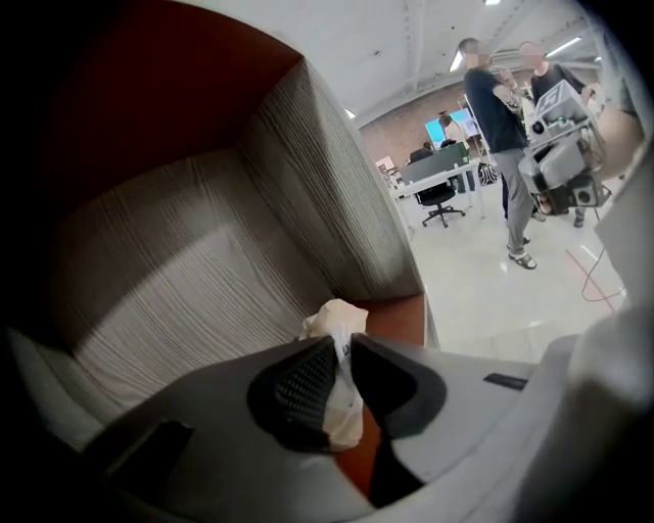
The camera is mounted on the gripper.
(1) So how far away from us is point (213, 189) in this picture?
Options: 0.246 m | 0.136 m
Solution: 0.136 m
(2) Roughly how far is point (227, 142) from point (432, 137) in the actual scene?
Options: 4.718 m | 7.824 m
Solution: 4.718 m
(3) how far away is point (310, 282) from the camera in this shot
Options: 0.219 m | 0.377 m
Solution: 0.219 m
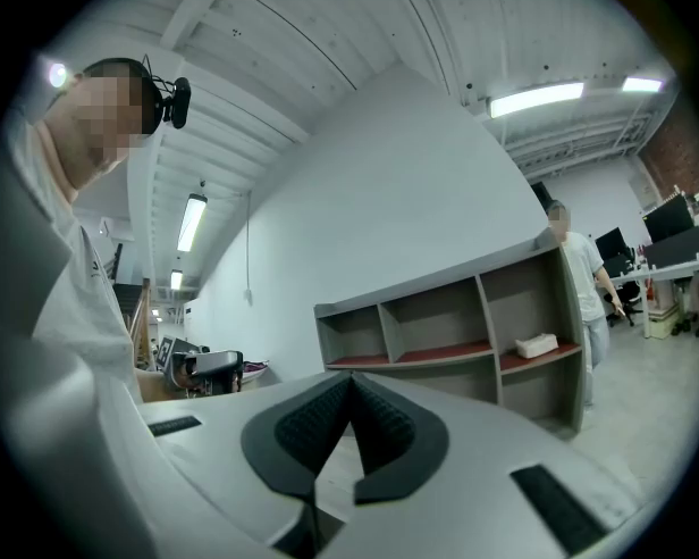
(4) So how far away from us is point (389, 340) in this picture?
Options: 0.241 m | 0.359 m | 0.536 m | 0.798 m
Solution: 0.536 m
(5) Roughly how far is point (488, 268) from point (216, 290) in the actual scene?
Options: 2.938 m | 4.648 m
Solution: 2.938 m
(6) how far away is point (216, 290) from the camera in this shot
Options: 0.518 m | 1.060 m | 2.168 m
Solution: 2.168 m
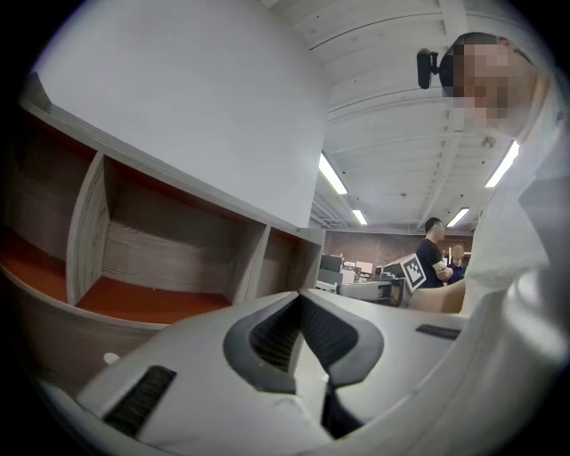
(7) So how far away from us is point (319, 248) in this picture?
Options: 0.237 m | 0.469 m | 0.928 m
Solution: 0.469 m
(8) Roughly how far is point (254, 191) from point (346, 166) in the actual scene?
Options: 4.441 m | 2.341 m
Solution: 2.341 m
(9) how far away is point (346, 166) from the camera in this shot
Options: 0.694 m | 1.242 m | 2.223 m
Solution: 2.223 m
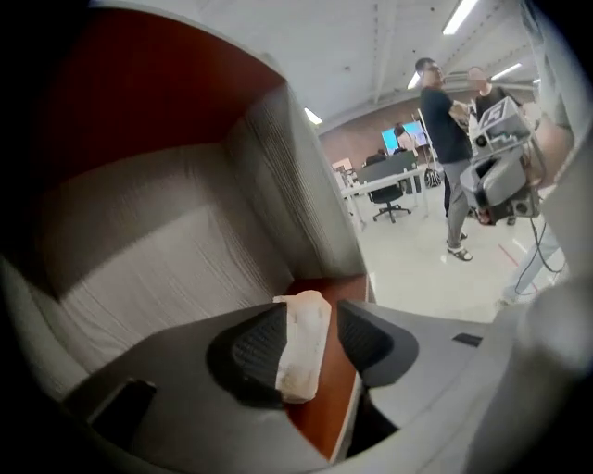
(10) So how far away from us is point (345, 144) in this picture?
Options: 17.910 m | 38.183 m | 8.401 m | 3.940 m
Solution: 3.940 m
(11) Roughly how far is point (345, 144) from point (300, 160) in the actual scene?
Options: 4.917 m | 2.960 m
Solution: 4.917 m
(12) how far away is point (385, 191) from the camera in this shot
Options: 0.992 m | 1.748 m
Solution: 1.748 m
